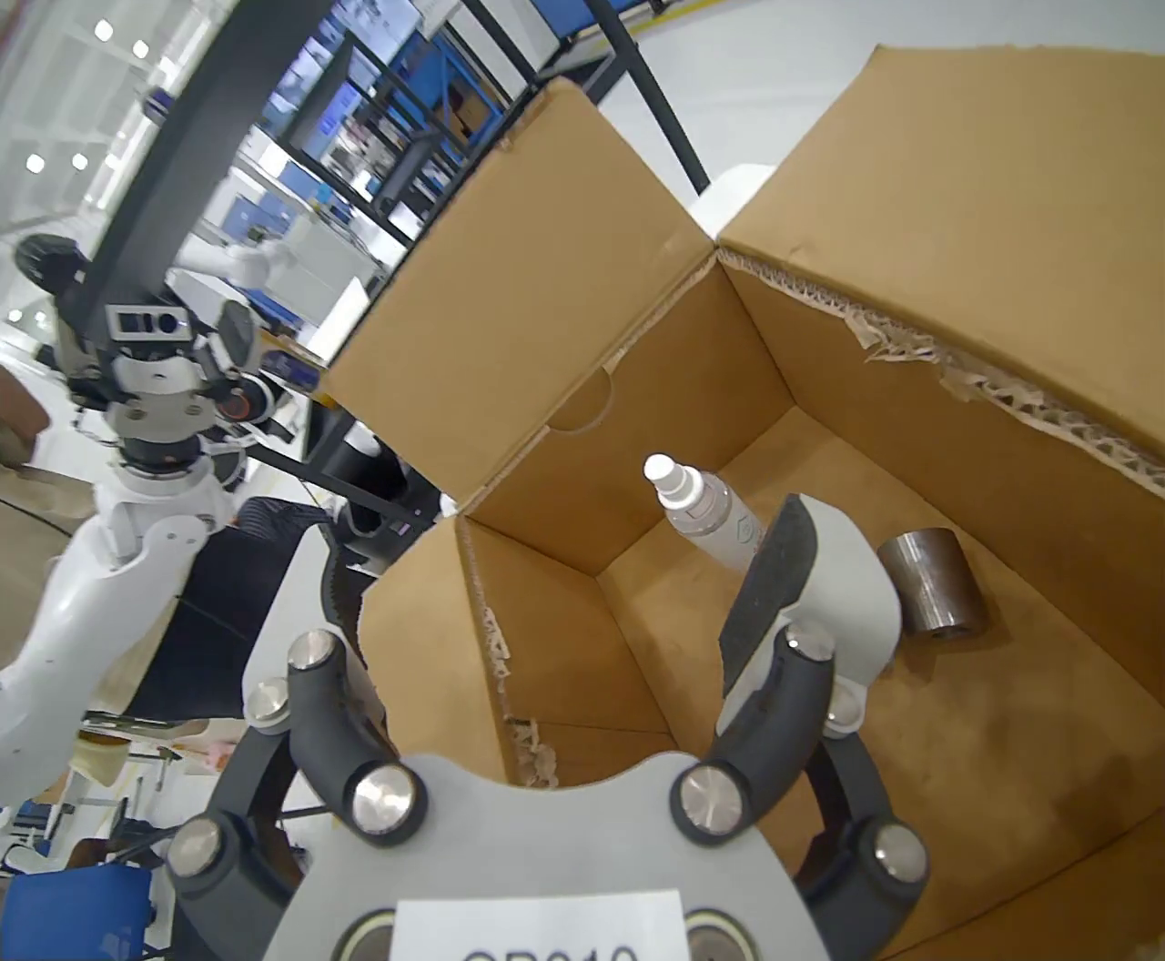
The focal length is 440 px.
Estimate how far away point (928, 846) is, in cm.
19.3
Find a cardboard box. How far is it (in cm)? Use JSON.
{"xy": [955, 228], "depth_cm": 15.5}
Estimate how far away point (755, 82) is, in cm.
164.1
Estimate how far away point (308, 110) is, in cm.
106.2
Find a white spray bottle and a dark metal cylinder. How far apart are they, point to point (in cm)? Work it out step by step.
White spray bottle: at (700, 510), depth: about 24.2 cm
Dark metal cylinder: at (932, 582), depth: about 21.7 cm
Difference in the image plane: about 12.0 cm
Depth difference = 24.2 - 21.7 = 2.5 cm
Distance = sqrt(difference in the image plane^2 + depth difference^2) = sqrt(12.0^2 + 2.5^2) = 12.3 cm
